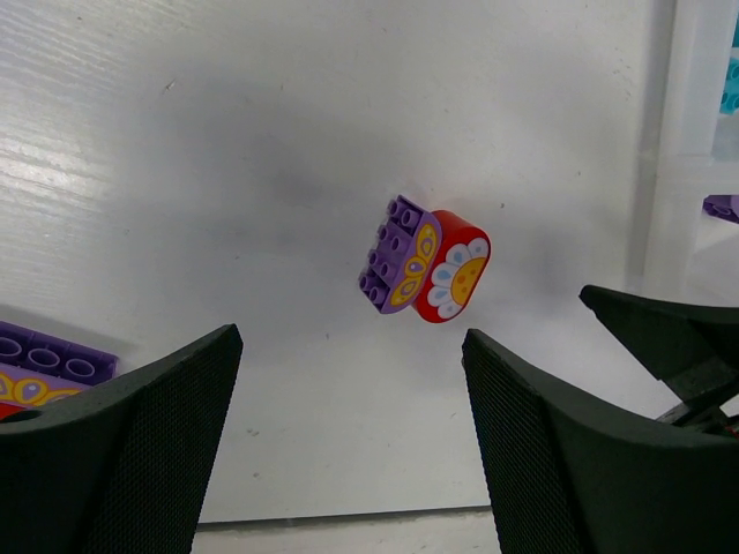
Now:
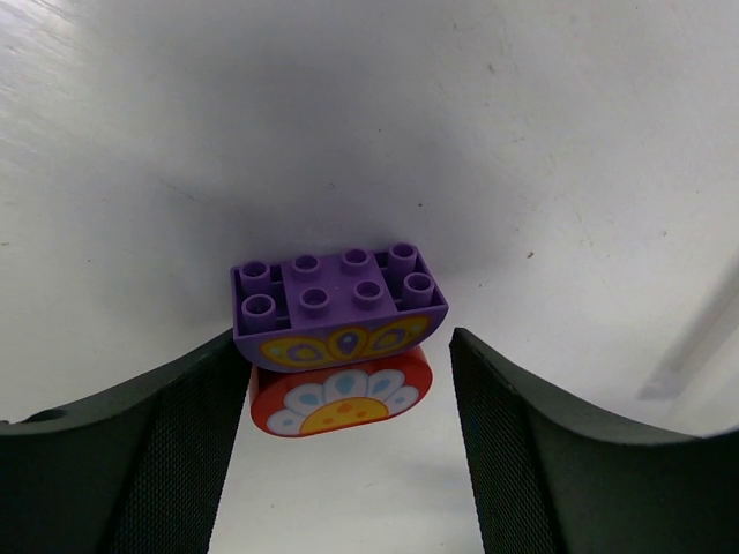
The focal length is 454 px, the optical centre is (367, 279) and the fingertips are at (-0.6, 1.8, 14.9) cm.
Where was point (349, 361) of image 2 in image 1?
[428, 269]
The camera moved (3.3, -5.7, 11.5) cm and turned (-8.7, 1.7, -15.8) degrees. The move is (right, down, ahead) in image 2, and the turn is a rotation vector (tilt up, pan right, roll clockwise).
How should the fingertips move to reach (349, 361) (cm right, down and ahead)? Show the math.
Same point in image 1: (428, 269)
Lens distortion: small
Without the rotation = (428, 269) rotated by (8.7, -1.7, 15.8) degrees = (425, 216)
Shift in y = 216 − 361 = -145 px
Pixels from centre = 216 − 279 = -63 px
Depth = (focal length × move down − pixels from centre × move ahead) ÷ shift = (454 × (-5.7) − (-63) × 11.5) ÷ (-145) = (-2587.8 − (-724.5)) ÷ (-145) = -1863.3 ÷ (-145) = 12.9 cm
Right of the camera = (x − centre x) × depth ÷ focal length = (349 − 367) × 12.9 ÷ 454 = -0.5 cm
Down from the camera = (y − centre y) × depth ÷ focal length = (361 − 279) × 12.9 ÷ 454 = 2.3 cm
From the fingertips = (right, down, depth) − fingertips = (-0.5, 2.3, 12.9) − (-0.6, 1.8, 14.9) = (0.1, 0.5, -2.0) cm
Between the fingers? maybe
